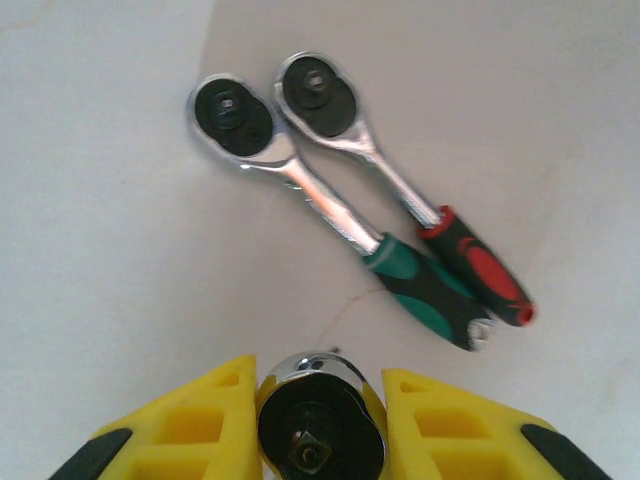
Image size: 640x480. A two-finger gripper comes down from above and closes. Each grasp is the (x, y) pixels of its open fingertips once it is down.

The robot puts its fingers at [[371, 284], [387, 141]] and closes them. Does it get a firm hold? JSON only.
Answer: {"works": false, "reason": "slips"}

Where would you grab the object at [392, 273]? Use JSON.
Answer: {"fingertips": [[326, 262], [429, 167]]}

